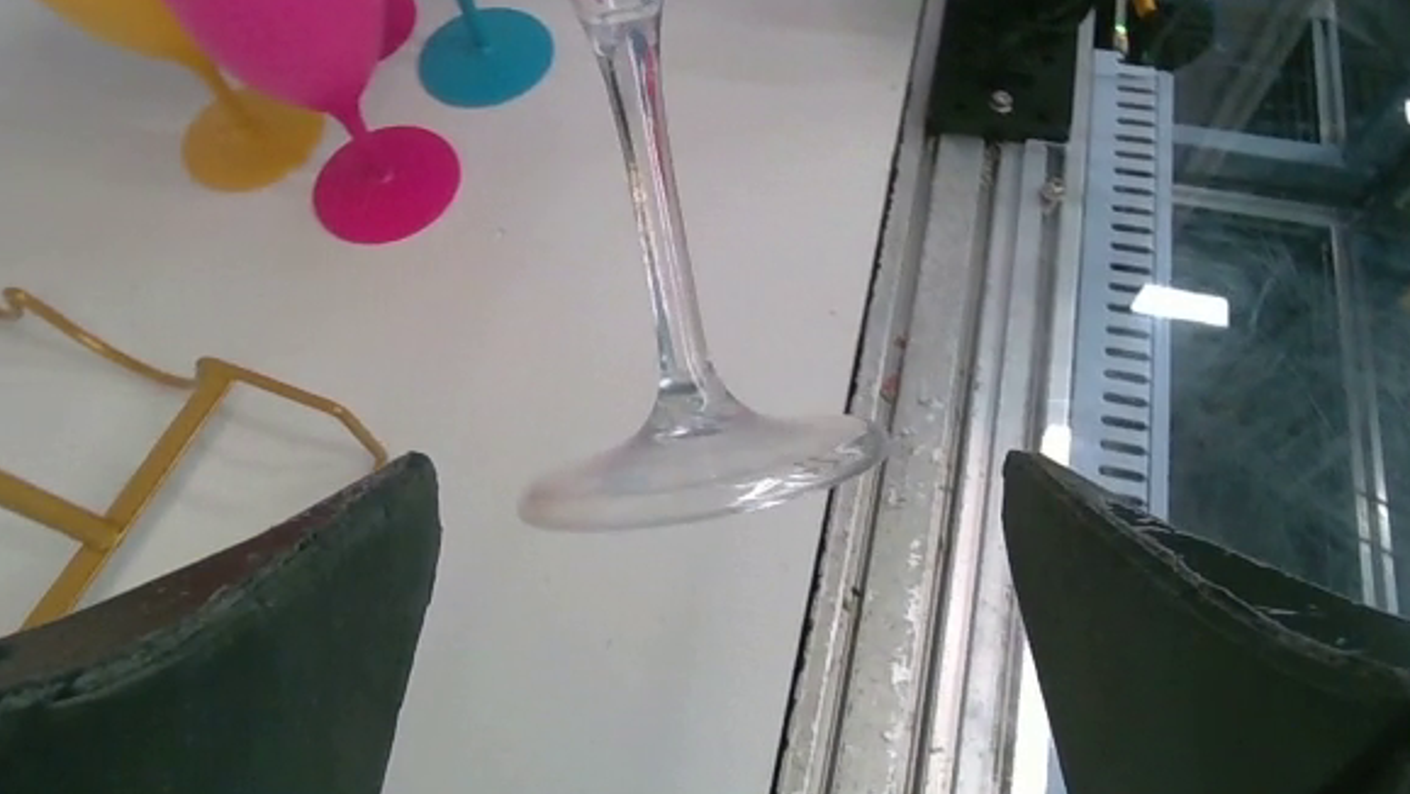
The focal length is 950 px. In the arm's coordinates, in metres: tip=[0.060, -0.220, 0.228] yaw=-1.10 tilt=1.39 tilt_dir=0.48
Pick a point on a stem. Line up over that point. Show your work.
Stem: at (624, 47)
Where the gripper would land: (757, 714)
Gap right in the picture: about -0.016 m
Gap up in the picture: about 0.075 m
Picture right, in the arm's axes = (cos(yaw), sin(yaw)) = (cos(-1.10), sin(-1.10)) = (0.454, -0.891)
Picture up, in the arm's axes = (-sin(yaw), cos(yaw)) = (0.891, 0.454)
Move = gap right * picture right + gap up * picture up = -0.016 * (0.454, -0.891) + 0.075 * (0.891, 0.454) = (0.060, 0.048) m
New position = tip + move = (0.060, -0.220) + (0.060, 0.048) = (0.120, -0.172) m
Distance to move = sqrt(0.060^2 + 0.048^2) = 0.077 m
Already lined up (within 0.02 m)? 0.077 >= 0.02, so no
